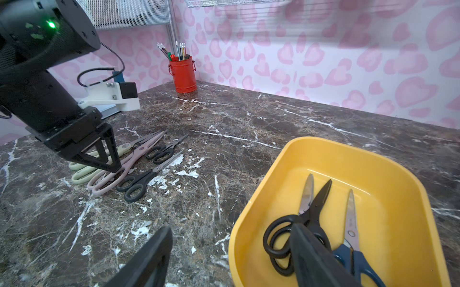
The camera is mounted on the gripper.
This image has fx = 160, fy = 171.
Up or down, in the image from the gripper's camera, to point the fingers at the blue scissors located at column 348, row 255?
down
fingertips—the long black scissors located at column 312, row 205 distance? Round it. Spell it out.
nineteen centimetres
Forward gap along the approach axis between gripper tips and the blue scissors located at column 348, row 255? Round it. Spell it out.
five centimetres
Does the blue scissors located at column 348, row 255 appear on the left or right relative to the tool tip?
right
